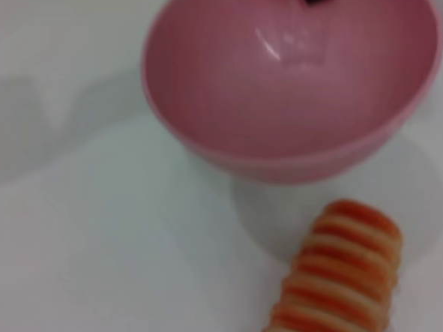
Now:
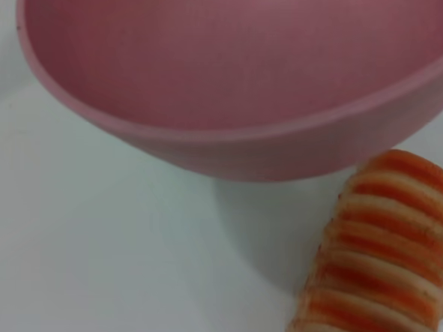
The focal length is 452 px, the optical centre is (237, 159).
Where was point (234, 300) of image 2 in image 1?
[226, 315]
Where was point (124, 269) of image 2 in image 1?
[137, 290]
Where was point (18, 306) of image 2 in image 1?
[51, 320]
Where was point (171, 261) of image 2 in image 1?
[175, 284]
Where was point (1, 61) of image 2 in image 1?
[33, 114]
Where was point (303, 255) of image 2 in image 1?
[283, 279]
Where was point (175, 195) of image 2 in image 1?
[179, 229]
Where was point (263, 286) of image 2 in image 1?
[250, 304]
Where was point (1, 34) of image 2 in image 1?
[32, 90]
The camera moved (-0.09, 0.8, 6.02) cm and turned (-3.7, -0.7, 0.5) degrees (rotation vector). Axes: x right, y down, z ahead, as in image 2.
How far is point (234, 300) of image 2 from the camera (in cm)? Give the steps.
Match in image 1: (226, 315)
Lens distortion: small
With the camera's turn undone = (226, 315) rotated by (3.7, 0.7, -0.5) degrees = (233, 283)
Shift in y = 283 - 300 = -17 px
Pixels from centre = 283 - 159 = 124 px
Depth = (focal length * move down - pixels from centre * move ahead) / shift = (452 * 0.8 - 124 * 6.02) / (-17) = (361.6 - 746.48) / (-17) = -384.88 / (-17) = 22.6 cm
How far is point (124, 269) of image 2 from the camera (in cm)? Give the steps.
Match in image 1: (137, 290)
Lens distortion: small
With the camera's turn undone = (137, 290) rotated by (3.7, 0.7, -0.5) degrees = (145, 259)
Shift in x = 145 - 124 = 21 px
Pixels from centre = 145 - 237 = -92 px
Depth = (focal length * move right - pixels from centre * move ahead) / shift = (452 * (-0.09) - (-92) * 6.02) / 21 = (-40.68 - (-553.84)) / 21 = 513.16 / 21 = 24.4 cm
